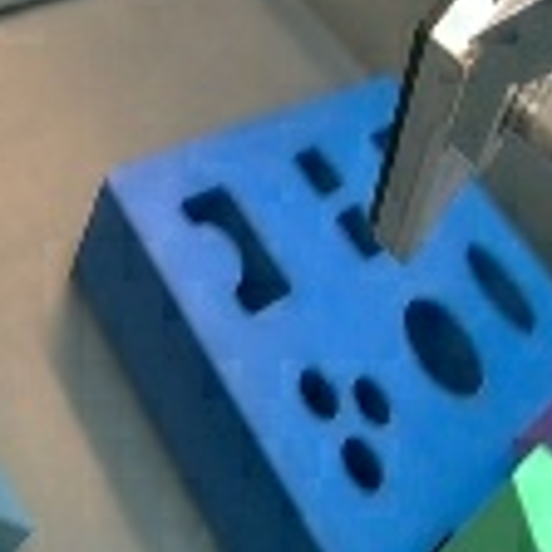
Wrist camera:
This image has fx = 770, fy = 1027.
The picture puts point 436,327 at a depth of 404 mm.
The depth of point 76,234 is 367 mm.
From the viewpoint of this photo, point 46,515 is 293 mm away.
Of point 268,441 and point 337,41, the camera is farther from point 337,41.
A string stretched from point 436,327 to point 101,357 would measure 170 mm.
